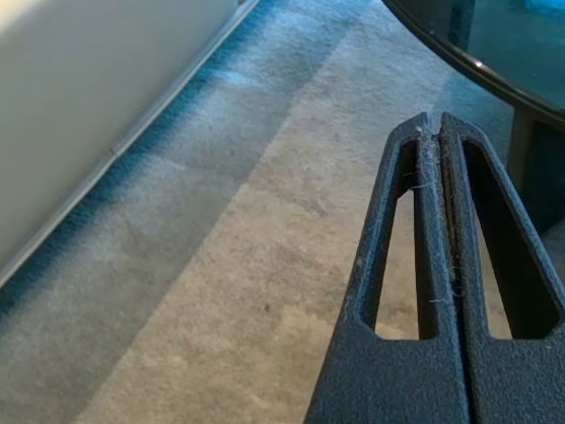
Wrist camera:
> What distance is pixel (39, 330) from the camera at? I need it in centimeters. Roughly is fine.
95
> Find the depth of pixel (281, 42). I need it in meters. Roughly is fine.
1.32
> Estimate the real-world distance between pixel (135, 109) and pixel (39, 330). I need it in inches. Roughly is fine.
13
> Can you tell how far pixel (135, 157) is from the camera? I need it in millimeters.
1149
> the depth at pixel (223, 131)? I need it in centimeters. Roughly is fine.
117
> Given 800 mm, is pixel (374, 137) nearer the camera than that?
no
